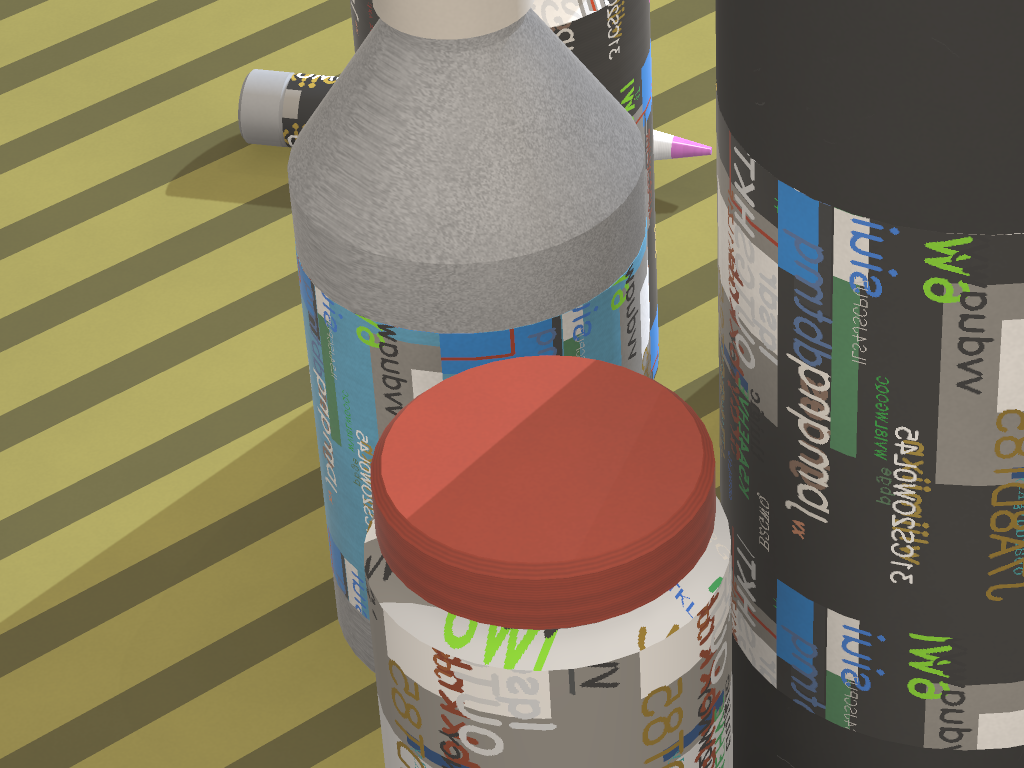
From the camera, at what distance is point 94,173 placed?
0.804m

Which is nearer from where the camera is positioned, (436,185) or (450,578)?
(450,578)

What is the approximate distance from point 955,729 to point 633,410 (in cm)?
8.6

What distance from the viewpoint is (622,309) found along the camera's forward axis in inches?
23.77

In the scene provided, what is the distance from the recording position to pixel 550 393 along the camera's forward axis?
0.553 metres

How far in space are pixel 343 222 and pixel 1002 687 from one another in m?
0.146

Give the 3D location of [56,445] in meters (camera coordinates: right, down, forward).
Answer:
(-0.103, 0.014, 0.720)

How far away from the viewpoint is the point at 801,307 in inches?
20.86

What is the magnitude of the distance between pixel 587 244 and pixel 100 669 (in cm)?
15.1

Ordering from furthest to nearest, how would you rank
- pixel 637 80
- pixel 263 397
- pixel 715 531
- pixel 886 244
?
pixel 263 397, pixel 637 80, pixel 715 531, pixel 886 244

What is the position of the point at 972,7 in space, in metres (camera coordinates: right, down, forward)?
(0.069, -0.057, 0.479)

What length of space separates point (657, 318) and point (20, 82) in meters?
0.213

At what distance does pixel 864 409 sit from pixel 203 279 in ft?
0.887

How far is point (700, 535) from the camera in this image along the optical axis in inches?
21.02

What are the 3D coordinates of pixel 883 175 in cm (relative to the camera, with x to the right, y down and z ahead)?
(5.9, -3.3, 50.3)

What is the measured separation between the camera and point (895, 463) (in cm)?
53.8

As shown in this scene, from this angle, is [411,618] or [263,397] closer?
[411,618]

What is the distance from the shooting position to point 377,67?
1.909 ft

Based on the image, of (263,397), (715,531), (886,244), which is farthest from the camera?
(263,397)

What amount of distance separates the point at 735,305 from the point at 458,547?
6.8cm

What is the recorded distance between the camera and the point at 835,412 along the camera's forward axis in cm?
53.8

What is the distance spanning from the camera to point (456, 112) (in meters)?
0.575

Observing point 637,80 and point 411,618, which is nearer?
point 411,618
